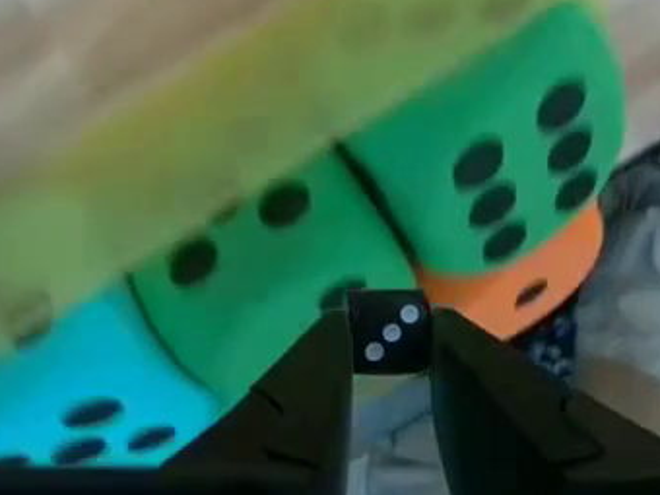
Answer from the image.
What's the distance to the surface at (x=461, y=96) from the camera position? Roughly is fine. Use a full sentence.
The depth of the surface at (x=461, y=96) is 16 centimetres.

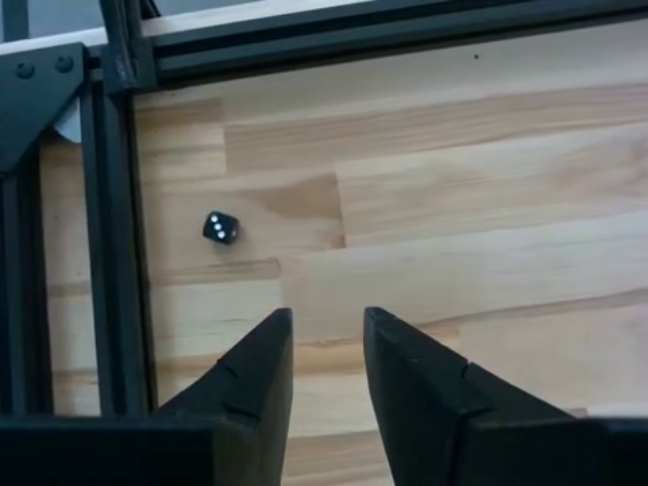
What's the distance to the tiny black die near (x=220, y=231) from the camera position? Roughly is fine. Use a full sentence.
The depth of the tiny black die near (x=220, y=231) is 21 centimetres.

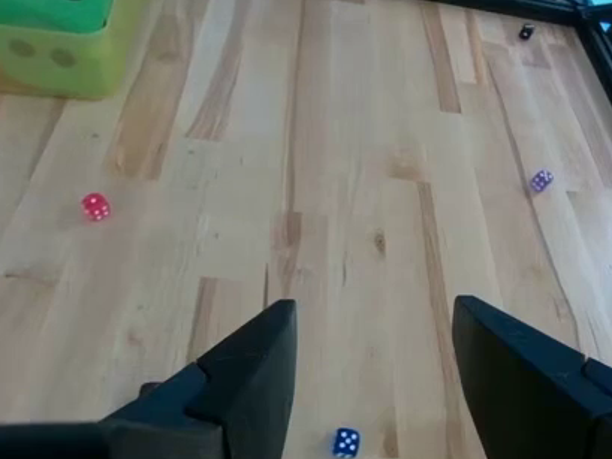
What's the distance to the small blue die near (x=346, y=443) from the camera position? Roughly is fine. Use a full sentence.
The depth of the small blue die near (x=346, y=443) is 27 centimetres.

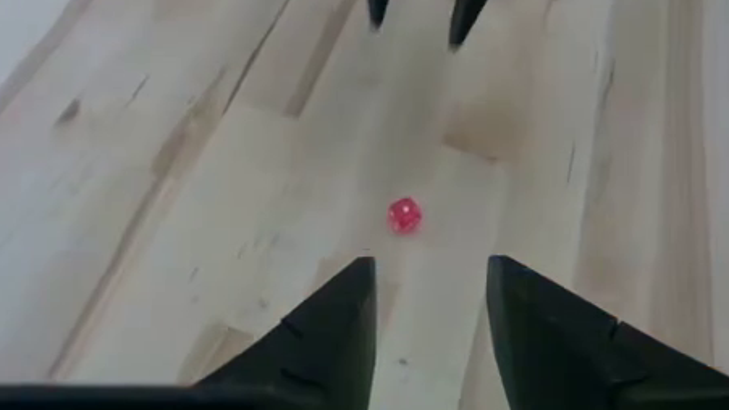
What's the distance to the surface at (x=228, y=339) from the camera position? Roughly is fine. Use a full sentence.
The depth of the surface at (x=228, y=339) is 26 centimetres.

